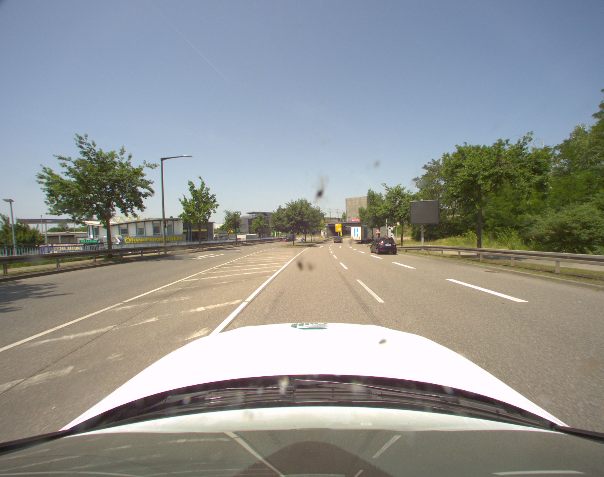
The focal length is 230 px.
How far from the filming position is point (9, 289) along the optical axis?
7.05m

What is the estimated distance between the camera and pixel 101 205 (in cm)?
1479

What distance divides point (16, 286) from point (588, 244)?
82.2 ft

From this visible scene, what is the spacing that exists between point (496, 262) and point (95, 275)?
62.5 ft

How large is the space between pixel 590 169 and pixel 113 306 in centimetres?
2505

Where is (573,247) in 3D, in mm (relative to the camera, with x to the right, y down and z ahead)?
(14875, 538, 12575)

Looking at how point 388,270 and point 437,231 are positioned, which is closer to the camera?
point 388,270

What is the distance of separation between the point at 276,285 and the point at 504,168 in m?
13.1

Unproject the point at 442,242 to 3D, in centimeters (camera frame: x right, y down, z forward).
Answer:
(1921, 73, 3189)

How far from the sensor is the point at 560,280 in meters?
7.41

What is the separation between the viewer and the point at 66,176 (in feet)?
41.0

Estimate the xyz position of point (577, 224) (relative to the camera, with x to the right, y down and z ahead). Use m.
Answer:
(14.52, -0.68, 12.10)

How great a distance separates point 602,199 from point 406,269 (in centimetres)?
1232

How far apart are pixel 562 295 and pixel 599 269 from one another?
546cm

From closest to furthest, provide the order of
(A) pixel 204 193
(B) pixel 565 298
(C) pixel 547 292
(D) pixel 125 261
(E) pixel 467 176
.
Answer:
(B) pixel 565 298
(C) pixel 547 292
(E) pixel 467 176
(D) pixel 125 261
(A) pixel 204 193

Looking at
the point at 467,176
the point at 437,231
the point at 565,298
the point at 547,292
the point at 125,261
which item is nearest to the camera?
the point at 565,298

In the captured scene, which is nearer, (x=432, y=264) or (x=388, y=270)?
(x=388, y=270)

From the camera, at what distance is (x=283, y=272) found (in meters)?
10.1

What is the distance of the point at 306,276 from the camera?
910 centimetres

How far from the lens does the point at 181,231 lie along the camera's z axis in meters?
43.3

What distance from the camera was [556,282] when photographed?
747cm

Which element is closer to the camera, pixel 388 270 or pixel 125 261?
pixel 388 270

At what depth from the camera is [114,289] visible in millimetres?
6990
